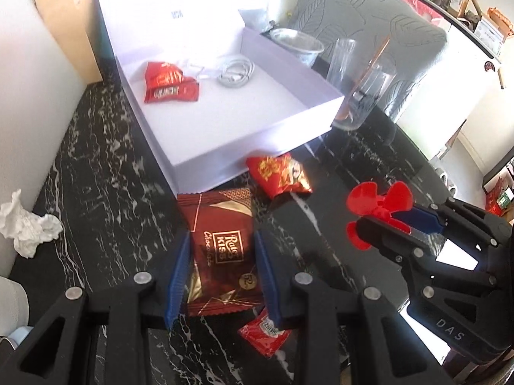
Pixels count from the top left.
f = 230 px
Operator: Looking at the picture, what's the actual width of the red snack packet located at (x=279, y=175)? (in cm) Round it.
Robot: 4 cm, roughly.
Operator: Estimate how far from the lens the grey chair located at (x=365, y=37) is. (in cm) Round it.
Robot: It's roughly 43 cm from the lens.
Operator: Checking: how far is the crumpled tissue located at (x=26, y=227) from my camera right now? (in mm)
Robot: I'd say 167 mm.
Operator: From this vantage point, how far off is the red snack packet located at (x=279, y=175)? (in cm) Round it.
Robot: It's about 21 cm away.
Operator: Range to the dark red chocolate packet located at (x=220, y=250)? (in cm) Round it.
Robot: It's about 11 cm away.
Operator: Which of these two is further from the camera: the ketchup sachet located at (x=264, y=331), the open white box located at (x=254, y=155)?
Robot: The open white box is farther.
